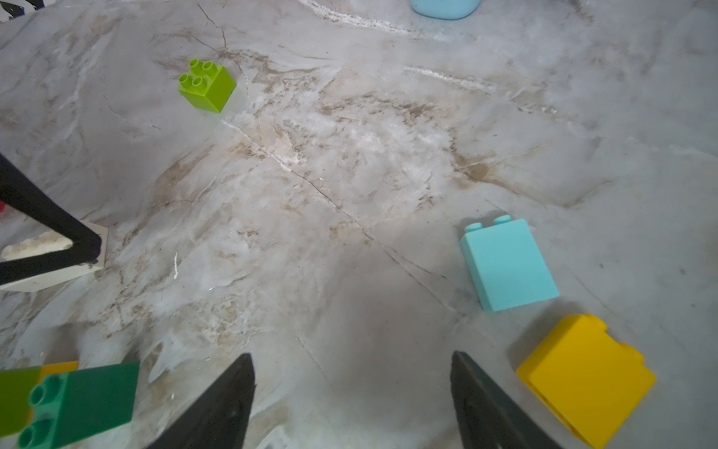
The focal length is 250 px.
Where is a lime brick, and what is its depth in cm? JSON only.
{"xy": [207, 83], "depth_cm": 21.0}
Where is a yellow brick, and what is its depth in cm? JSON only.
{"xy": [586, 378], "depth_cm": 10.8}
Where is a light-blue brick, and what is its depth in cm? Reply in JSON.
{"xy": [507, 265], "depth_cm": 12.7}
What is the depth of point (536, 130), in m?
0.163
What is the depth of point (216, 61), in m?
0.247
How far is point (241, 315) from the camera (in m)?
0.160
